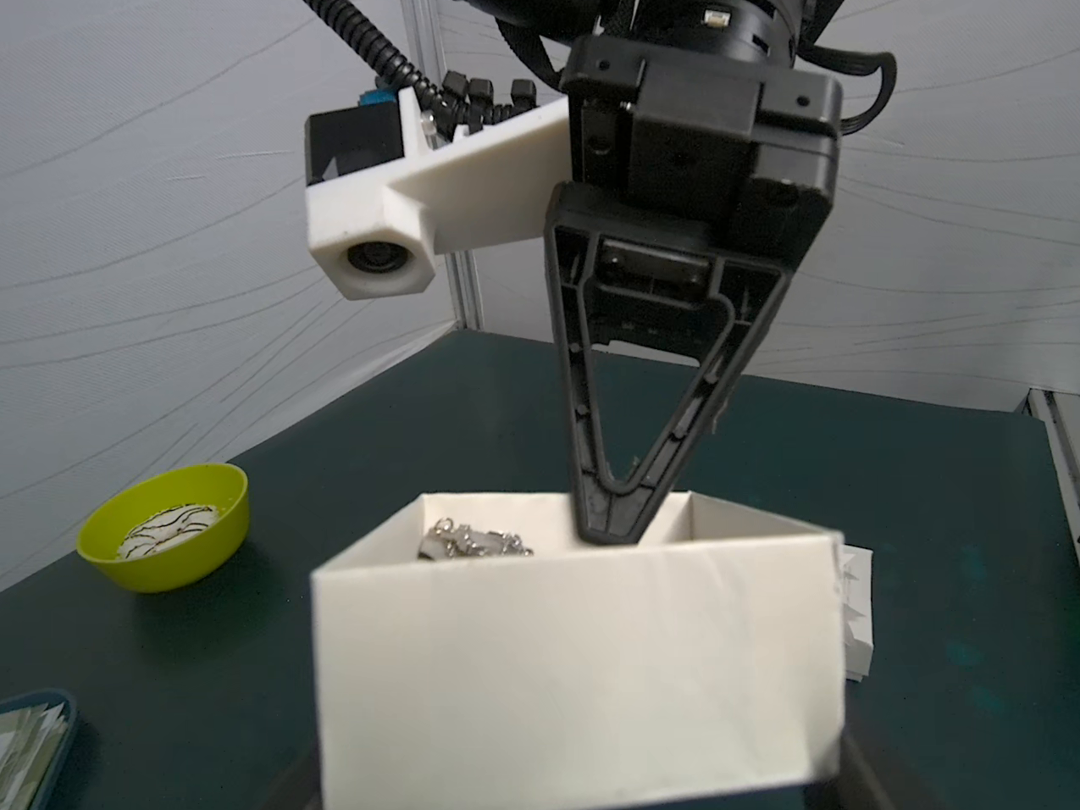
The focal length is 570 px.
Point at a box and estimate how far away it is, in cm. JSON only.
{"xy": [578, 677], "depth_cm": 6.7}
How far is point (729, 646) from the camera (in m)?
0.069
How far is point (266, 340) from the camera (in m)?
0.637
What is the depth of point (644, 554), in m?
0.069
